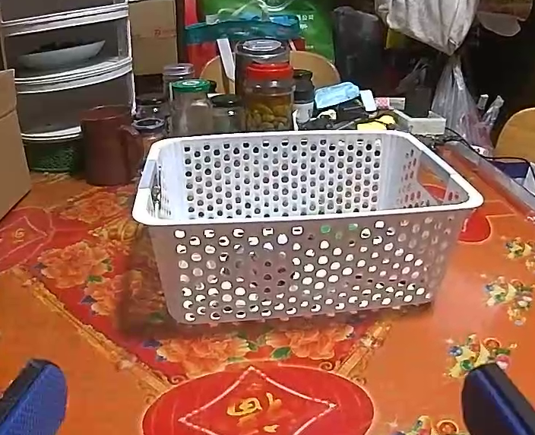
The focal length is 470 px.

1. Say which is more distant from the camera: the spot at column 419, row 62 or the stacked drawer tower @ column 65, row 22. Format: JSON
{"answer": "spot at column 419, row 62"}
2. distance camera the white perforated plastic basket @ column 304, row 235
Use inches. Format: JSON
{"answer_in": 14.6}
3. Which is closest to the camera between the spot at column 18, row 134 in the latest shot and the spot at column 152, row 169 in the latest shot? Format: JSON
{"answer": "spot at column 152, row 169 in the latest shot"}
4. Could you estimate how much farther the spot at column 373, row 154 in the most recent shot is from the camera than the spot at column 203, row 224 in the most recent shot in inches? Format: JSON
{"answer_in": 8.2}
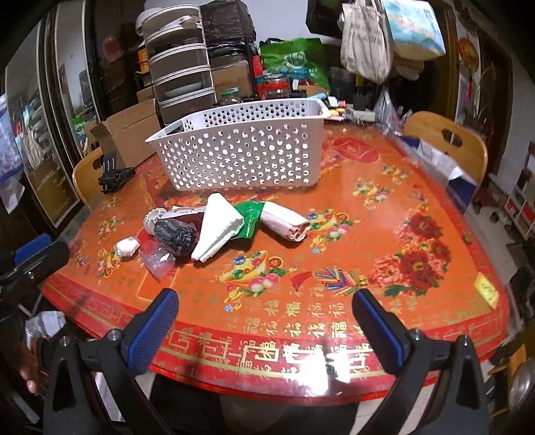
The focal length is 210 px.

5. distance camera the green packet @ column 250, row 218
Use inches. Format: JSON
{"answer_in": 9.8}
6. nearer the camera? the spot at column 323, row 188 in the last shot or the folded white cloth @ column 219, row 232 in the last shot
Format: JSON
{"answer": "folded white cloth @ column 219, row 232 in the last shot"}
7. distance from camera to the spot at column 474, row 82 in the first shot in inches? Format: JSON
{"answer_in": 43.5}
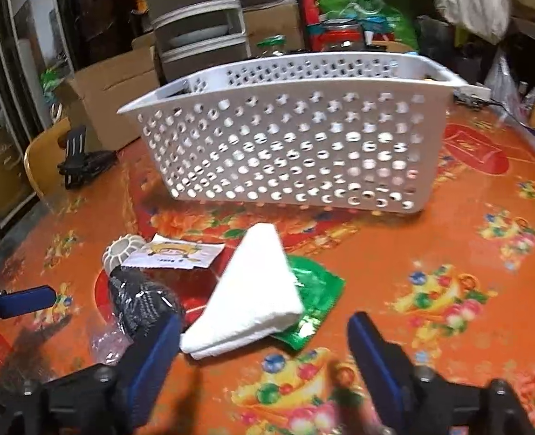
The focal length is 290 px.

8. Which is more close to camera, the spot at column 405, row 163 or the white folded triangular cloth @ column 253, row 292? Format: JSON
{"answer": "white folded triangular cloth @ column 253, row 292"}
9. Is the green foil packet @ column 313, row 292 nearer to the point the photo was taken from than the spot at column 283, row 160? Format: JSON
{"answer": true}
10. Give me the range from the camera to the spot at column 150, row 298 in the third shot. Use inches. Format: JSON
{"answer_in": 6.1}
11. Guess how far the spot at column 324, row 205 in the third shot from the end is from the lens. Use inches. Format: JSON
{"answer_in": 23.0}
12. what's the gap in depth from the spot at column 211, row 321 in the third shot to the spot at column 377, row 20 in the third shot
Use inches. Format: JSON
{"answer_in": 26.8}
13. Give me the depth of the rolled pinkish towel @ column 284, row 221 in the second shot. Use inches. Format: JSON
{"answer_in": 9.4}
